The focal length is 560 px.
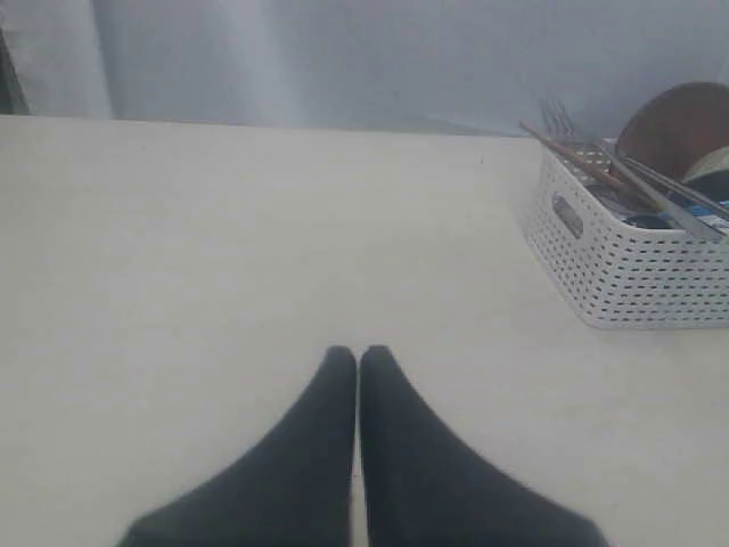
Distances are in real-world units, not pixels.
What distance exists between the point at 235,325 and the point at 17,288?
0.513 ft

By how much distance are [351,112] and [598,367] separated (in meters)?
0.445

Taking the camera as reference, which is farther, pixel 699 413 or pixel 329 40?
pixel 329 40

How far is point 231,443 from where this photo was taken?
12.16 inches

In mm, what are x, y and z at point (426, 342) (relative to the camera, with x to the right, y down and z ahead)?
(44, 64, 383)

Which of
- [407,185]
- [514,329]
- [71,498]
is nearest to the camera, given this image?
[71,498]

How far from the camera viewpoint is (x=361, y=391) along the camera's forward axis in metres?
0.092

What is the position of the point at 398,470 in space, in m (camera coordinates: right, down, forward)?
(0.004, 0.027, 0.070)

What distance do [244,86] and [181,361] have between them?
0.420m

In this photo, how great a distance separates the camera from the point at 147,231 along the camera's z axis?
46.8 centimetres

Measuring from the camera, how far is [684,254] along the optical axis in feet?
1.189

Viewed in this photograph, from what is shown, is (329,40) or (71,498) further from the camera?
(329,40)

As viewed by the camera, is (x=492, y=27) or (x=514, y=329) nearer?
(x=514, y=329)

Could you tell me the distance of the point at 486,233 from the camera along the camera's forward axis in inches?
19.86

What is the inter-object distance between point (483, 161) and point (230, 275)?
335 mm

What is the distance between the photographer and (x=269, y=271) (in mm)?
435

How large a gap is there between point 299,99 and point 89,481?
508mm

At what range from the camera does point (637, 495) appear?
0.991ft

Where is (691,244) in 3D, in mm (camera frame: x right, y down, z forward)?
(208, -2, 358)

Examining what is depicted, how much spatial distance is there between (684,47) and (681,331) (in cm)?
41.7

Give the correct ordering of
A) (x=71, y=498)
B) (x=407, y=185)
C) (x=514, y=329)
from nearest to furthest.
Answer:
(x=71, y=498)
(x=514, y=329)
(x=407, y=185)

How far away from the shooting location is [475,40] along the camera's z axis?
0.652 meters

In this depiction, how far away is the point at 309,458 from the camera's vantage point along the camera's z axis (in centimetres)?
7.3
